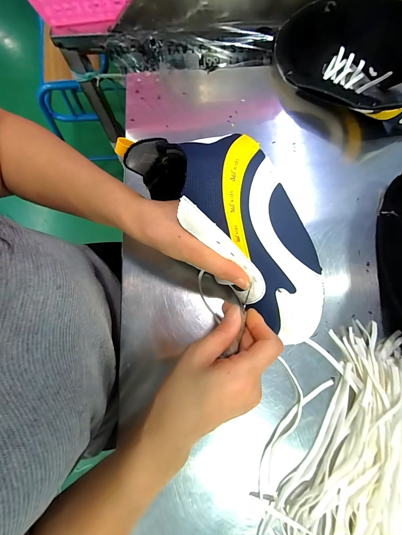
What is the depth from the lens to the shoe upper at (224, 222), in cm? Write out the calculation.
Edges: (148, 138), (309, 338)
Physical size across the view ≈ 26.1 cm
Apparent size = sqrt((309 - 148)^2 + (338 - 138)^2) = 257 px
Focal length ≈ 250 px
Depth = focal length * physical size / apparent size = 250 * 26.1 / 257 = 25.4 cm
